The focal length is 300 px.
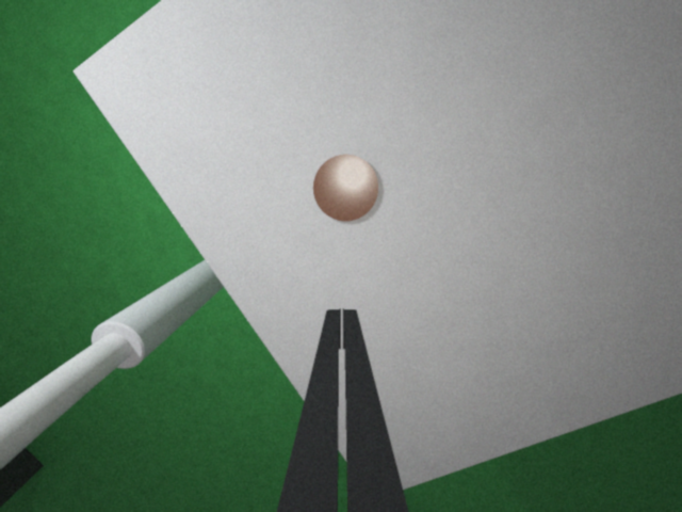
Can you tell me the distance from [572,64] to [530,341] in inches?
15.42

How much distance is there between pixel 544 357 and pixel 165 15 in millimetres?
733

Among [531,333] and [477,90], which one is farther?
[531,333]

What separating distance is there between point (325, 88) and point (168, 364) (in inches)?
60.44

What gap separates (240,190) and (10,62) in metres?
1.41

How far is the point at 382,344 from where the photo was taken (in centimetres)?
49.6

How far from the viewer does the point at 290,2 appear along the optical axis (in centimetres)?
36.7

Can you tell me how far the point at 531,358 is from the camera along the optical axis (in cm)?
49.1

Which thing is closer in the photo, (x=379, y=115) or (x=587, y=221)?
(x=379, y=115)

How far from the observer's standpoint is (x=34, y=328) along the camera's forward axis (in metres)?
1.43

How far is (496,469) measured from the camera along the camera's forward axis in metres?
1.54

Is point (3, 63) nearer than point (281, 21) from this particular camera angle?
No

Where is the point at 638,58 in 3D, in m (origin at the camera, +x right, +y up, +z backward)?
(0.364, 0.242, -0.366)

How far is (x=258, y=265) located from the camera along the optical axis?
0.47 meters

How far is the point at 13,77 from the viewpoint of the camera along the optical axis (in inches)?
44.10

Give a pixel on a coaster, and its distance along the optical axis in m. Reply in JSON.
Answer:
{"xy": [345, 188], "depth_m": 0.423}

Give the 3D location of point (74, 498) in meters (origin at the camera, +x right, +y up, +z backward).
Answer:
(-1.571, -1.427, -1.761)

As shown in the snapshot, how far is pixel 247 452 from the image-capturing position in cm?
159.4
